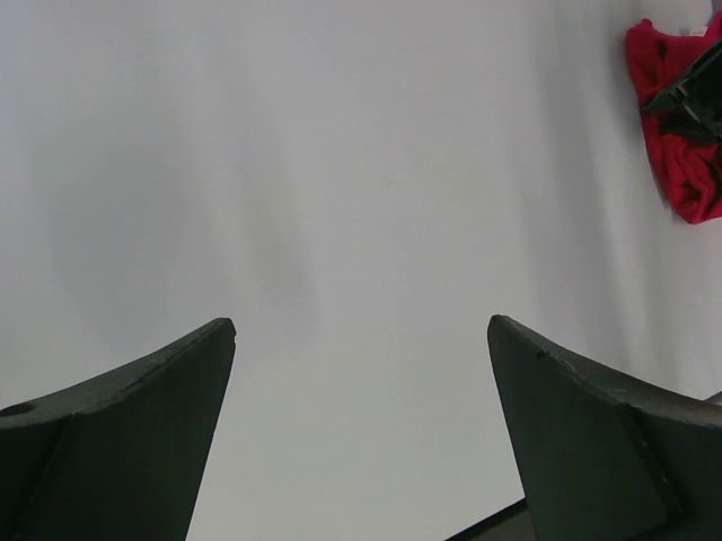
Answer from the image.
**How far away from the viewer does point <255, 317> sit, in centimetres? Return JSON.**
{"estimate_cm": 33.2}

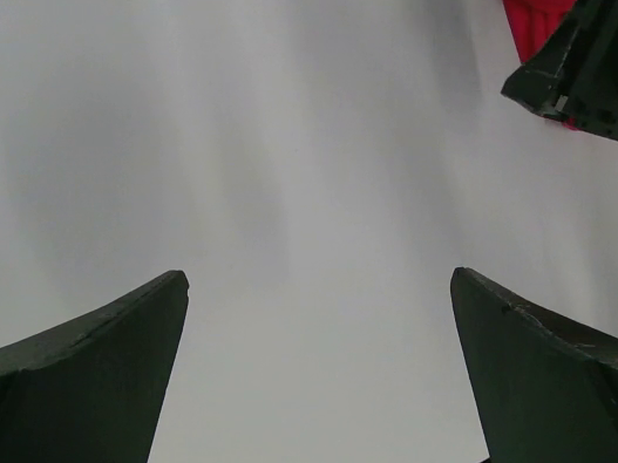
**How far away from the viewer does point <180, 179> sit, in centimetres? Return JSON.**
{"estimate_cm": 30.8}

